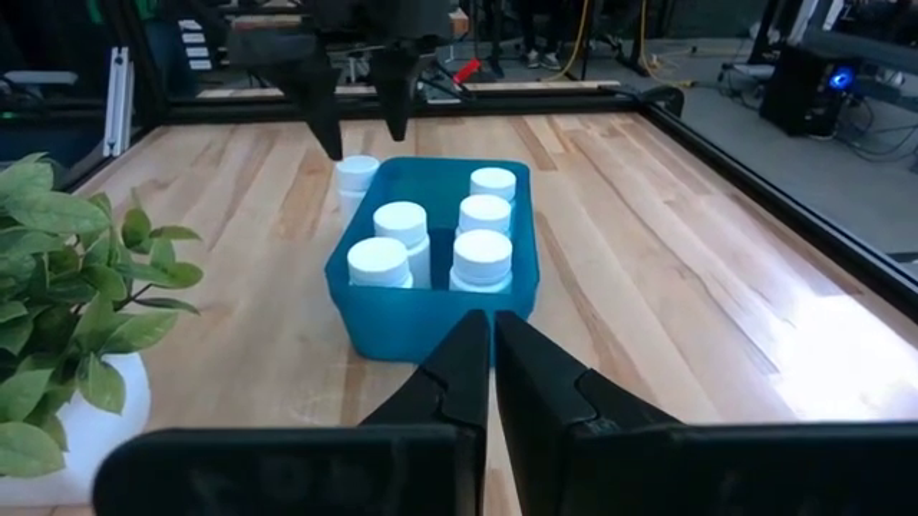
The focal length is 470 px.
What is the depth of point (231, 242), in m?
0.422
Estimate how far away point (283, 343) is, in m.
0.318
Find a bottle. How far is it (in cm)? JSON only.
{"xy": [482, 248], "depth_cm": 28.3}
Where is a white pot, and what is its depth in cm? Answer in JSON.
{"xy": [96, 429], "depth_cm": 21.6}
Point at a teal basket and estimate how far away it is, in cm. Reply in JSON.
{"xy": [399, 320], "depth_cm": 27.4}
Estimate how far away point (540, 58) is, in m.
4.153
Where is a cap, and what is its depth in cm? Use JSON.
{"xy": [399, 217], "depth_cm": 31.7}
